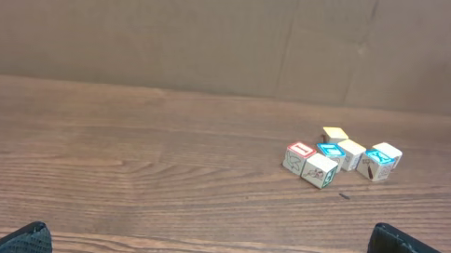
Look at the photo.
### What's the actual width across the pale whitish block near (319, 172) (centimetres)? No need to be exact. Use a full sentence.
To fit around the pale whitish block near (319, 172), the fingers should spread 4 cm.

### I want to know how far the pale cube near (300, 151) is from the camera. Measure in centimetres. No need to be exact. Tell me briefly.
The depth of the pale cube near (300, 151) is 41 cm.

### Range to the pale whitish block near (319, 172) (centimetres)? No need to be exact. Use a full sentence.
From the viewpoint of this photo, the pale whitish block near (319, 172) is 38 cm away.

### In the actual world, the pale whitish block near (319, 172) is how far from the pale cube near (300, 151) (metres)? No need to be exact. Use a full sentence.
The straight-line distance between the pale whitish block near (319, 172) and the pale cube near (300, 151) is 0.04 m.

